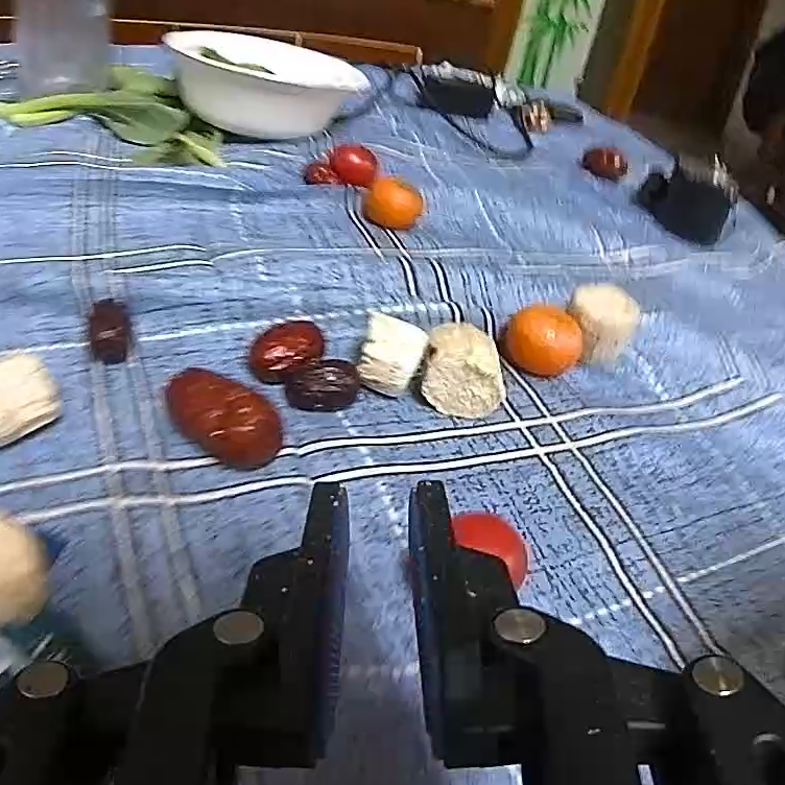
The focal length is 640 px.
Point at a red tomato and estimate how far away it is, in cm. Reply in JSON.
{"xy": [482, 531], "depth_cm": 17.0}
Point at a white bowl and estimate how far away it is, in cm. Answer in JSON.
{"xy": [290, 93], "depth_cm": 39.8}
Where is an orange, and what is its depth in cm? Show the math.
Location: (540, 338)
Edges: (543, 304), (543, 376)
Apparent size = 376 - 304 = 72 px
True size ~ 3.2 cm
Distance from the camera = focal length * true size / apparent size = 640 * 3.2 / 72 = 28.4 cm
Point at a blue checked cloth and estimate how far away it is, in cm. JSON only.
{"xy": [766, 451], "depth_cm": 26.4}
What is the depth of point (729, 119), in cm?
402.3
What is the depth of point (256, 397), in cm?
20.5
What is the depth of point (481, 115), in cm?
60.2
